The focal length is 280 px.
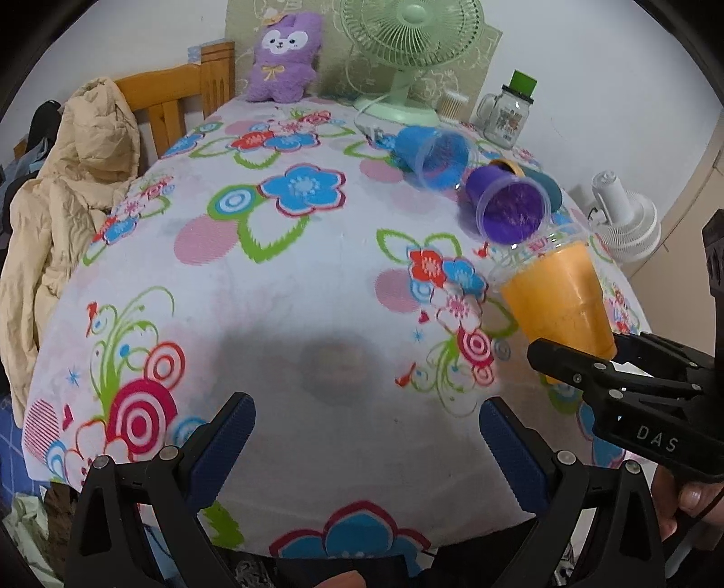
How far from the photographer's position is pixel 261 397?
0.138 meters

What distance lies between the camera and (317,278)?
18.7 cm

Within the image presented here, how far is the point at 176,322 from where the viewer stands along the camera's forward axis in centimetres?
14.9

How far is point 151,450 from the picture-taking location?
0.346 ft

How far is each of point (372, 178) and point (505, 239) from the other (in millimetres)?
153

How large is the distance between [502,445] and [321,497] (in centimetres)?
8.8

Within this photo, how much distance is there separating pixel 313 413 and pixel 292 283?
87mm

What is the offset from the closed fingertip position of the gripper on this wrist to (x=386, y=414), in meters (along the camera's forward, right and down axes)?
(0.014, 0.012, 0.019)

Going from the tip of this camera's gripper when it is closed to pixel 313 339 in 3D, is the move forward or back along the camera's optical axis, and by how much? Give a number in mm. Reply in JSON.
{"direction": "forward", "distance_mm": 32}

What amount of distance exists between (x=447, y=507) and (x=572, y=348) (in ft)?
0.359

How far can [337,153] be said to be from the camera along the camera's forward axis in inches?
11.64

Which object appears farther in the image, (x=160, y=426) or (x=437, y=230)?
(x=437, y=230)

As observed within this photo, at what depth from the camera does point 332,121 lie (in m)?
0.365

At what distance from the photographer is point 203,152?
10.58 inches

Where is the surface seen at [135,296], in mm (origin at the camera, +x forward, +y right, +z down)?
(151, -167, -14)

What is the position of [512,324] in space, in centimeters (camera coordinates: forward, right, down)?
(19.6, 11.6, 0.7)

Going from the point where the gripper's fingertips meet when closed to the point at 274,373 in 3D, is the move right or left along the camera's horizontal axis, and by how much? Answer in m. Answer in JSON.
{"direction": "left", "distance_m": 0.050}

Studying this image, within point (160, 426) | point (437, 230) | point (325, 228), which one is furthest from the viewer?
point (437, 230)

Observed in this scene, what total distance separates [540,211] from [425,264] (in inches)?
5.41

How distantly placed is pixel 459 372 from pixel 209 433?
0.143 metres

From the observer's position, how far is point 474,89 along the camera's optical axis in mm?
461

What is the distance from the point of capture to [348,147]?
31.0 cm

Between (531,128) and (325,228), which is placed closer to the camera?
(325,228)

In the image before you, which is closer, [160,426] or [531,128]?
[160,426]

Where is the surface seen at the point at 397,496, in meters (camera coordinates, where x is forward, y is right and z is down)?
(0.120, 0.017, 0.093)

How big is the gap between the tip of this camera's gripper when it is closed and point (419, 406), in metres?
0.041

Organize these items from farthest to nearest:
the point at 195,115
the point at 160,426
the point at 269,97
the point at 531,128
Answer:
the point at 531,128
the point at 195,115
the point at 269,97
the point at 160,426
